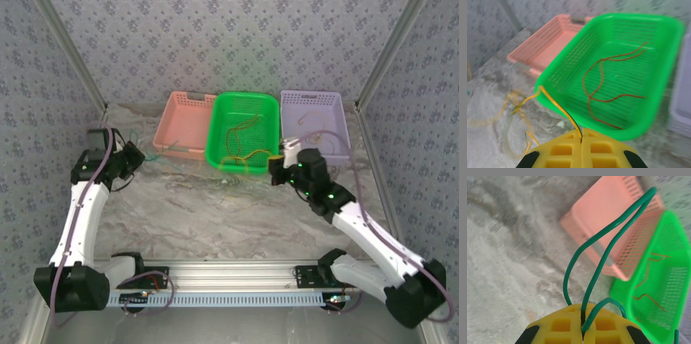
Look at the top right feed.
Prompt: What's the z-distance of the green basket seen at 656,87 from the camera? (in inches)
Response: 9.9 inches

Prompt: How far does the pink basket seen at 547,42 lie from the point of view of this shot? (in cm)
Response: 58.2 centimetres

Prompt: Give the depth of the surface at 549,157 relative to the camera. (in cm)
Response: 6.0 centimetres

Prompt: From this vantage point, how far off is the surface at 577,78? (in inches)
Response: 16.8 inches

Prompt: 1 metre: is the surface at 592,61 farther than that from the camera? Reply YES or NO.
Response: NO

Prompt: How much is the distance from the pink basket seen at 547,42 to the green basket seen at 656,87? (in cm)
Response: 46.8 centimetres

